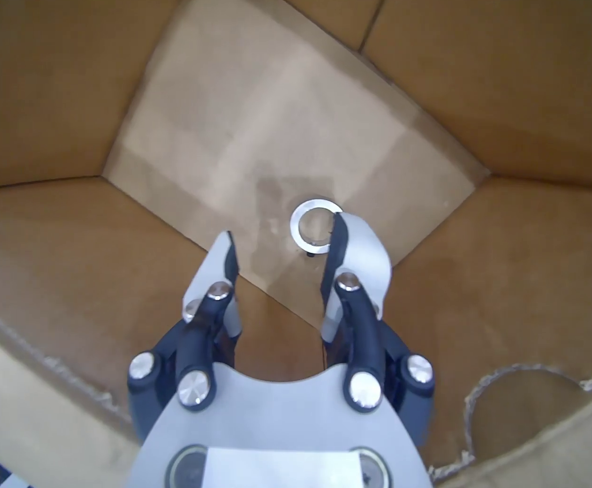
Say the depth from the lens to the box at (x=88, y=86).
0.143 m, roughly.
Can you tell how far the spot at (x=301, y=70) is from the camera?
Approximately 0.168 m.
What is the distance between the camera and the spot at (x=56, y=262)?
Roughly 0.124 m.
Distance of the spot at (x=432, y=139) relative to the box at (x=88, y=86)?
0.270 m or so.
